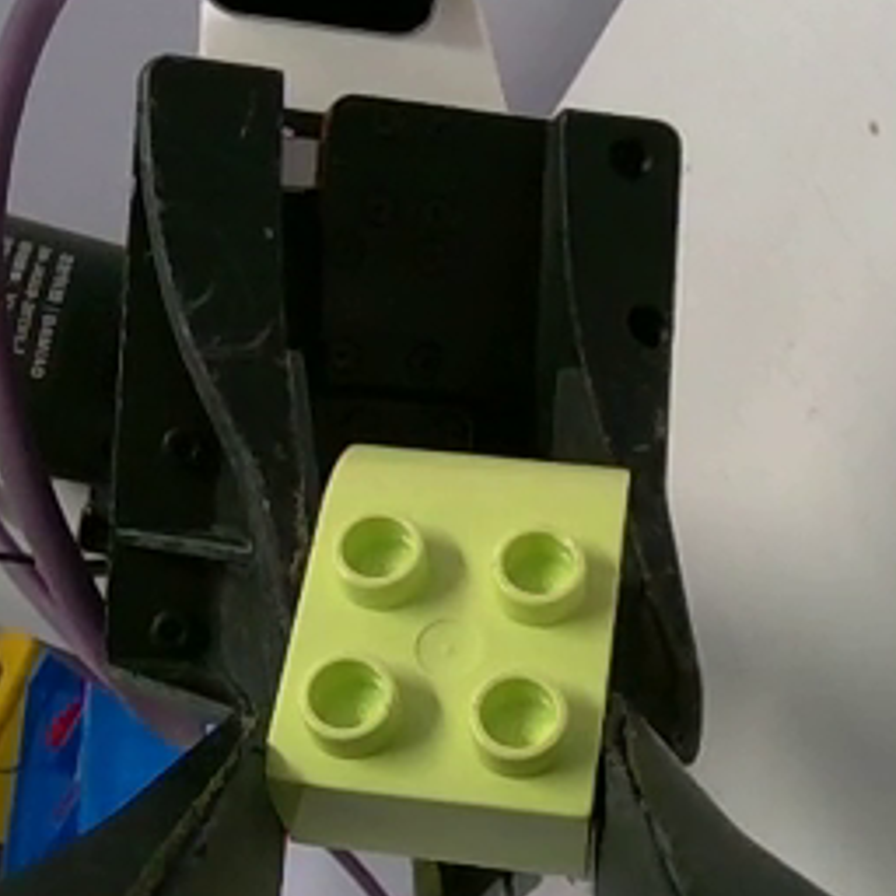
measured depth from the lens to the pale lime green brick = 5 inches
